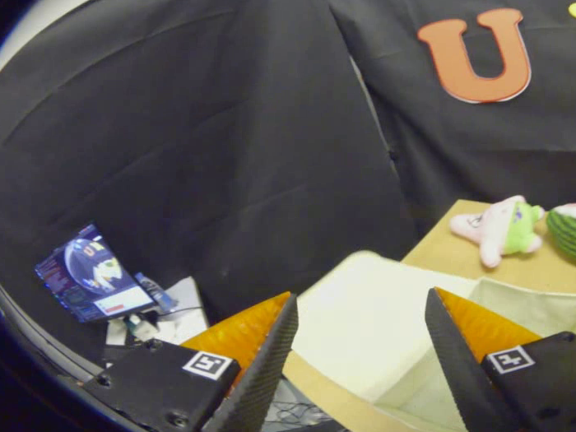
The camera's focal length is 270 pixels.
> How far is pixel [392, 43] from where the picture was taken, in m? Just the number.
0.607
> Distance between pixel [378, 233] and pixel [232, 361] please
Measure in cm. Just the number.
95.6
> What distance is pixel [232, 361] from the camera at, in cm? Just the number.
8.0
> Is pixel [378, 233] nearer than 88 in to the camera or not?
Yep
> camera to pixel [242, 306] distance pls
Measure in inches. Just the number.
38.5
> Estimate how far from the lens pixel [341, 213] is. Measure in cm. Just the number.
91.1
